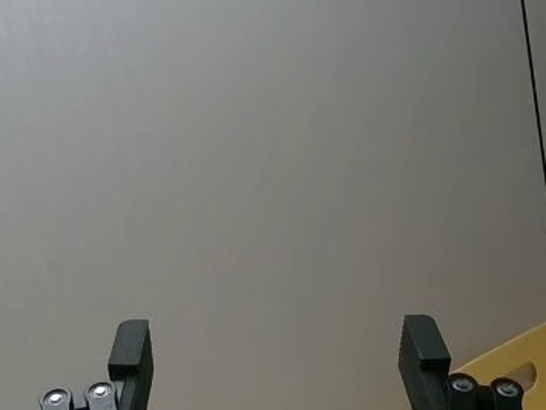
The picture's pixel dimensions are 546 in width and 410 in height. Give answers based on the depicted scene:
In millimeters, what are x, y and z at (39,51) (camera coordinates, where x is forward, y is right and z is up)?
(405, -158, 103)

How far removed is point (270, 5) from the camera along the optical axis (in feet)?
1.560

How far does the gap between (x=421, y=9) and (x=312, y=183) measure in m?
0.185

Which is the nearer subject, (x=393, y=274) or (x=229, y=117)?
(x=229, y=117)

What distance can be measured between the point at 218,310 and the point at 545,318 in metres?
0.361

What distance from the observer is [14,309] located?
40.5 centimetres

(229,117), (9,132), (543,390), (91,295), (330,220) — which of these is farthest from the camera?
(543,390)

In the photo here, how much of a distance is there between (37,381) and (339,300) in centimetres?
24.8

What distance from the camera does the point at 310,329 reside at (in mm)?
505

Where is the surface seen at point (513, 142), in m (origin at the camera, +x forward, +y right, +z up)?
(0.590, 0.232, 0.060)

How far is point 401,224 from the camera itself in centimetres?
53.9

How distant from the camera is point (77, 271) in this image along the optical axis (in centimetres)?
42.2

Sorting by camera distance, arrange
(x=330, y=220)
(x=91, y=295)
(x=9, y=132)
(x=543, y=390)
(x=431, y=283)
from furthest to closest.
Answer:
(x=543, y=390)
(x=431, y=283)
(x=330, y=220)
(x=91, y=295)
(x=9, y=132)

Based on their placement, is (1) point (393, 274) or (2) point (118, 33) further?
(1) point (393, 274)

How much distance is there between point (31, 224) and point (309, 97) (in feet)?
0.770

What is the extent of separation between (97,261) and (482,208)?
1.181 ft

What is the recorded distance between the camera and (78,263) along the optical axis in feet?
1.385

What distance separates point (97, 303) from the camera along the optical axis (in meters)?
0.428

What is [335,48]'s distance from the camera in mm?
501

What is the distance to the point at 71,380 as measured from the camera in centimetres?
42.3

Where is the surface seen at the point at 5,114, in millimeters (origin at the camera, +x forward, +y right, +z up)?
(398, -178, 60)

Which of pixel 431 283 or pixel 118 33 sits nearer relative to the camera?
pixel 118 33

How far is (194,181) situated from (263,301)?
112 mm
